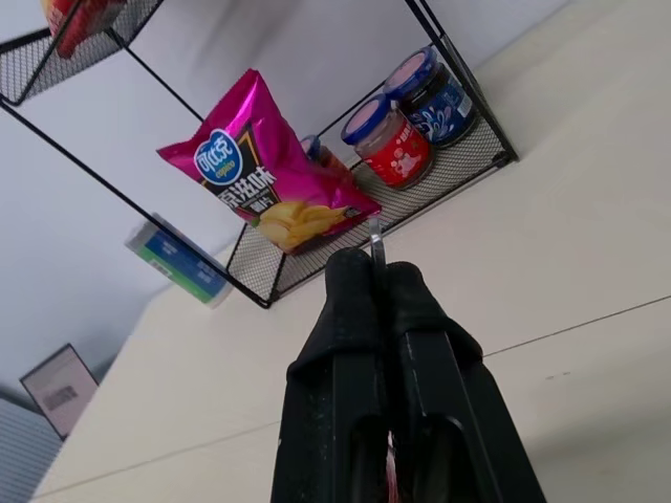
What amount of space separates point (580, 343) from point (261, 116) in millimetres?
289

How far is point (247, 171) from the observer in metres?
0.38

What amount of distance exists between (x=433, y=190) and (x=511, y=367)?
0.649 ft

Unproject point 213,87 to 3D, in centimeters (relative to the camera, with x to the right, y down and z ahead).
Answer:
(-15.8, -22.4, 55.3)

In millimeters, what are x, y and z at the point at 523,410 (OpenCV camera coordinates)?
(92, 75, 195)

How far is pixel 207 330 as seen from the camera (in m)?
0.56

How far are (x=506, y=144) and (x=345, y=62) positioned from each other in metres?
0.27

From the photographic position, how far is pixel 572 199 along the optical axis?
0.842 ft

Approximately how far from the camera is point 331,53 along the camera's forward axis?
19.72 inches

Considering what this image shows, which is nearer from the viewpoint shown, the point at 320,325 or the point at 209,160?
the point at 320,325

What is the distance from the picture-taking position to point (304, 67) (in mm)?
517

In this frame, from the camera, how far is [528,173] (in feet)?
0.99

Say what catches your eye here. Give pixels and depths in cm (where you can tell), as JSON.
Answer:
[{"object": "wire rack", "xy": [440, 178]}, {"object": "pink chip bag", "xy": [267, 174], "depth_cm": 37.4}, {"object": "red-lidded jar", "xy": [391, 143], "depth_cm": 38.4}]

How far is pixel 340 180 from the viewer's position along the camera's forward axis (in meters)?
0.42

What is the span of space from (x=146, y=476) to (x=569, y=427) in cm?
40.3

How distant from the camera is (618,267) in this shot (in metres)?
0.21

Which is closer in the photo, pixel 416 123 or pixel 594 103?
pixel 594 103

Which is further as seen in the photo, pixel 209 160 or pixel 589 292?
pixel 209 160
